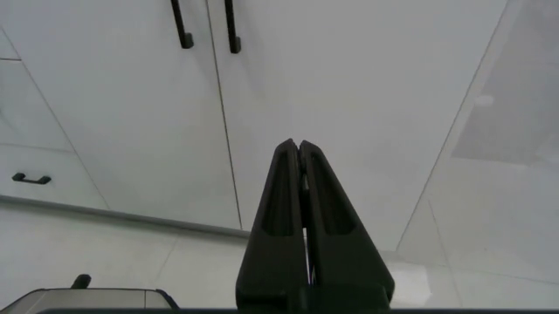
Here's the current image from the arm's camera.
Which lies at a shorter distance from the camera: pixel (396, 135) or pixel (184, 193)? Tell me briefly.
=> Going with pixel (396, 135).
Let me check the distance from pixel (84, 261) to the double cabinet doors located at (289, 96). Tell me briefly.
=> Approximately 771 mm.
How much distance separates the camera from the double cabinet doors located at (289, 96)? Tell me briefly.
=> Estimated at 480 mm.
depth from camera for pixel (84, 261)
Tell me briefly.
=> Estimated at 811 mm.
